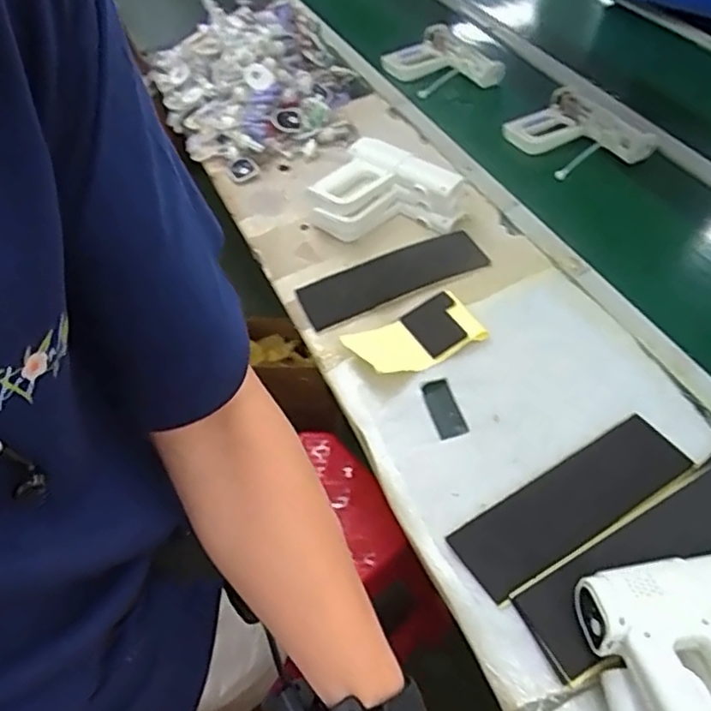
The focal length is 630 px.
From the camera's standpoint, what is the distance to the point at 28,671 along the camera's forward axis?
29.8 cm

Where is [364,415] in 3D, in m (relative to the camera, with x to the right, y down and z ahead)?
(0.012, 0.081, 0.849)

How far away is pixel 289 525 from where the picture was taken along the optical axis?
36.1 cm

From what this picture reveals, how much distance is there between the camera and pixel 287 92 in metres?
1.282

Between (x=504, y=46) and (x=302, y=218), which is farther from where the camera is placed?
(x=504, y=46)

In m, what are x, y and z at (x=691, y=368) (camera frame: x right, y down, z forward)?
(0.454, 0.018, 0.845)

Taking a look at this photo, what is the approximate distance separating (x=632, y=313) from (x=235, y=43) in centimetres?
96.3

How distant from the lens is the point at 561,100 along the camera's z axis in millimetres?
1245

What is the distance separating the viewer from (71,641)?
1.073ft

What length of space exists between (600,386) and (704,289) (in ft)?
1.093

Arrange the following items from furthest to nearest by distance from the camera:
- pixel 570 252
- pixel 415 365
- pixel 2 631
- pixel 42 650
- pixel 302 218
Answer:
pixel 302 218
pixel 570 252
pixel 415 365
pixel 42 650
pixel 2 631

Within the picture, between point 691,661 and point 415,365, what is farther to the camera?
point 415,365

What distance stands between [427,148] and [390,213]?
0.665 ft

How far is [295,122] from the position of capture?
4.114 ft

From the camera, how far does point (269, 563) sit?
36.0cm

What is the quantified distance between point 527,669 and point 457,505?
18.7 cm

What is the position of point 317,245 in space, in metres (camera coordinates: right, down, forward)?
(-0.067, -0.193, 1.098)

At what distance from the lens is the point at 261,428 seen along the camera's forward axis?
0.362 metres

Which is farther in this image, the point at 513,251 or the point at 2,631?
the point at 513,251

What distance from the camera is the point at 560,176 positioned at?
1.143m

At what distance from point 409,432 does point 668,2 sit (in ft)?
4.318

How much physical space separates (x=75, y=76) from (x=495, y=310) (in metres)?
0.807

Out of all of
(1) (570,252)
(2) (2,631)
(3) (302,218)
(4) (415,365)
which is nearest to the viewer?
(2) (2,631)
